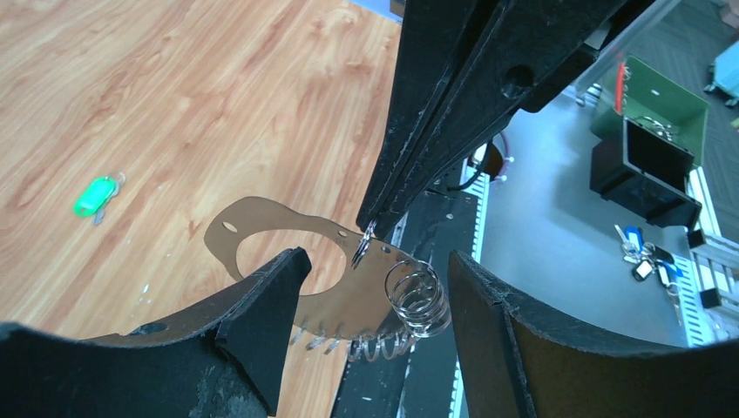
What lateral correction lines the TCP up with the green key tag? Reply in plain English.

It's 28.6 centimeters to the left.

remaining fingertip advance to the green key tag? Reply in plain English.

Estimated 18.1 centimeters.

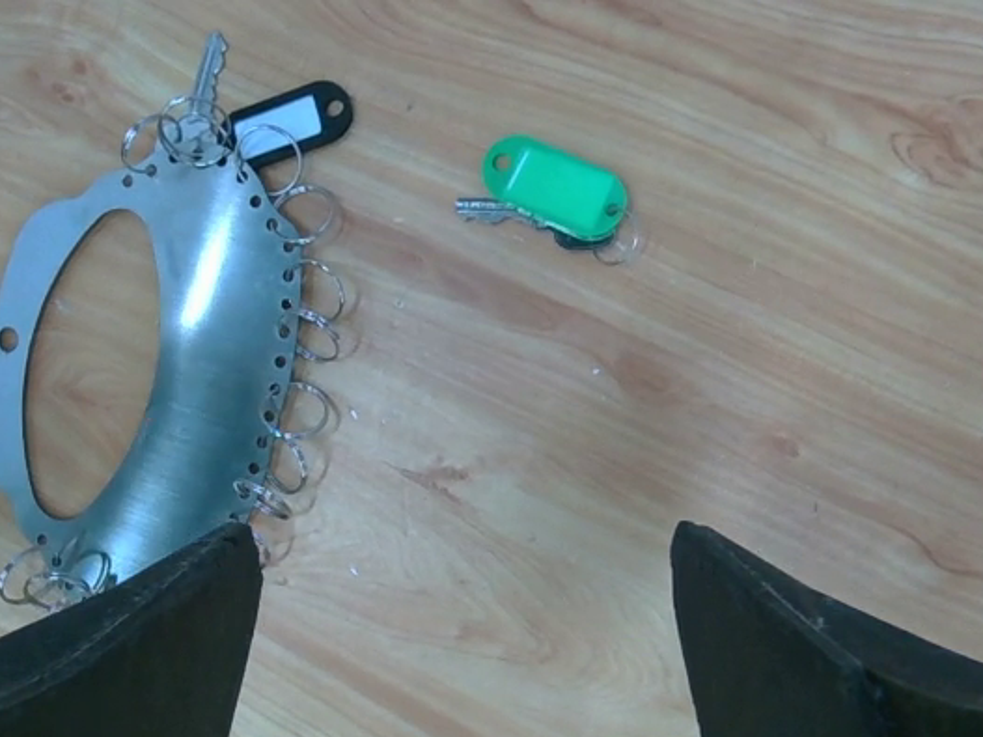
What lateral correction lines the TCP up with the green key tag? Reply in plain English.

It's 3.8 centimeters to the right.

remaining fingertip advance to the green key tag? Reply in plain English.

Estimated 13.9 centimeters.

